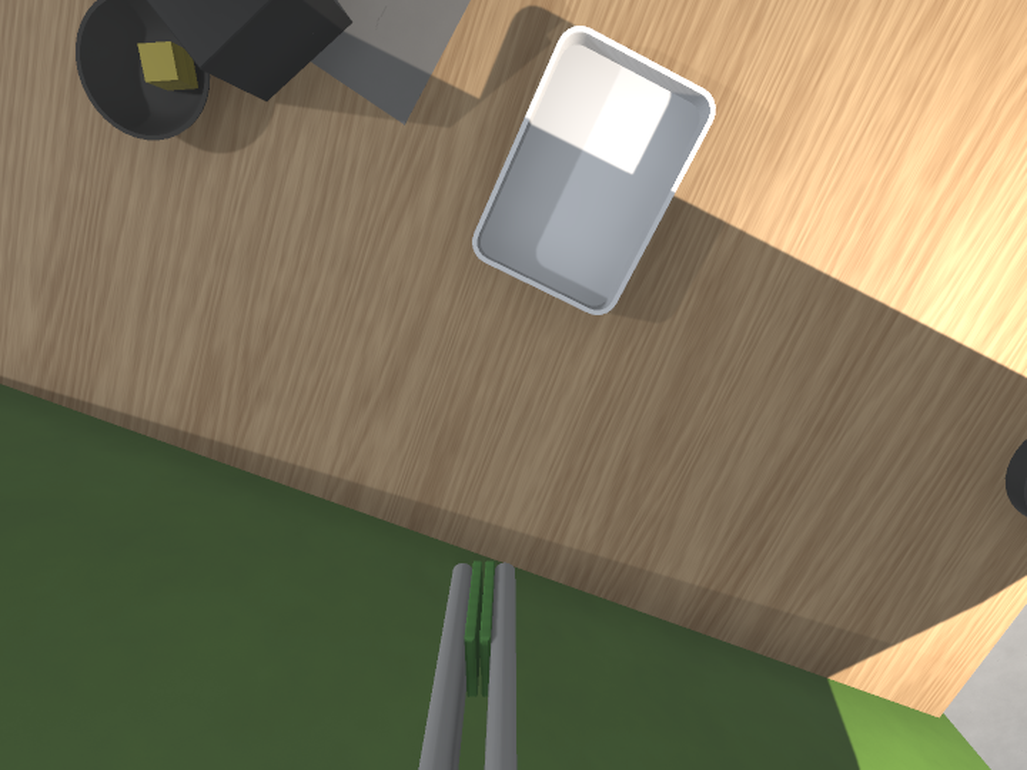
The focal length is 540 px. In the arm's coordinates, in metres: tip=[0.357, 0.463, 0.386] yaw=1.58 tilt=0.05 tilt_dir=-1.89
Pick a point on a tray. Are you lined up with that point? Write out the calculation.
Tray: pixel (592, 170)
Where the gripper would land: (524, 327)
Gap right in the picture ≈ 0.049 m
Gap up in the picture ≈ 0.111 m
Picture right, in the arm's axes = (cos(yaw), sin(yaw)) = (cos(1.58), sin(1.58)) = (-0.009, 1.000)
Picture up, in the arm's axes = (-sin(yaw), cos(yaw)) = (-1.000, -0.009)
Move = gap right · picture right + gap up · picture up = 0.049 · (-0.009, 1.000) + 0.111 · (-1.000, -0.009) = (-0.111, 0.048) m
New position = tip + move = (0.357, 0.463) + (-0.111, 0.048) = (0.246, 0.511) m
Length of the move = √((-0.111)² + 0.048²) = 0.121 m
Lined up (within 0.02 m)? 0.121 ≥ 0.02, so no
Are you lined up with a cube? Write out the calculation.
Cube: pixel (167, 66)
Where the gripper would land: (524, 327)
Gap right in the picture ≈ -0.226 m
Gap up in the picture ≈ 0.176 m
Picture right, in the arm's axes = (cos(yaw), sin(yaw)) = (cos(1.58), sin(1.58)) = (-0.009, 1.000)
Picture up, in the arm's axes = (-sin(yaw), cos(yaw)) = (-1.000, -0.009)
Move = gap right · picture right + gap up · picture up = -0.226 · (-0.009, 1.000) + 0.176 · (-1.000, -0.009) = (-0.174, -0.228) m
New position = tip + move = (0.357, 0.463) + (-0.174, -0.228) = (0.183, 0.235) m
Length of the move = √((-0.174)² + (-0.228)²) = 0.287 m
Lined up (within 0.02 m)? 0.287 ≥ 0.02, so no
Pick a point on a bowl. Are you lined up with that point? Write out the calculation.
Bowl: pixel (123, 73)
Where the gripper would land: (524, 327)
Gap right in the picture ≈ -0.272 m
Gap up in the picture ≈ 0.180 m
Picture right, in the arm's axes = (cos(yaw), sin(yaw)) = (cos(1.58), sin(1.58)) = (-0.009, 1.000)
Picture up, in the arm's axes = (-sin(yaw), cos(yaw)) = (-1.000, -0.009)
Move = gap right · picture right + gap up · picture up = -0.272 · (-0.009, 1.000) + 0.180 · (-1.000, -0.009) = (-0.178, -0.274) m
New position = tip + move = (0.357, 0.463) + (-0.178, -0.274) = (0.179, 0.189) m
Length of the move = √((-0.178)² + (-0.274)²) = 0.327 m
Lined up (within 0.02 m)? 0.327 ≥ 0.02, so no
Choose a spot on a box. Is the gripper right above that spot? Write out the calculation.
Box: pixel (253, 37)
Where the gripper would land: (524, 327)
Gap right in the picture ≈ -0.150 m
Gap up in the picture ≈ 0.178 m
Picture right, in the arm's axes = (cos(yaw), sin(yaw)) = (cos(1.58), sin(1.58)) = (-0.009, 1.000)
Picture up, in the arm's axes = (-sin(yaw), cos(yaw)) = (-1.000, -0.009)
Move = gap right · picture right + gap up · picture up = -0.150 · (-0.009, 1.000) + 0.178 · (-1.000, -0.009) = (-0.177, -0.152) m
New position = tip + move = (0.357, 0.463) + (-0.177, -0.152) = (0.180, 0.311) m
Length of the move = √((-0.177)² + (-0.152)²) = 0.233 m
Lined up (within 0.02 m)? 0.233 ≥ 0.02, so no
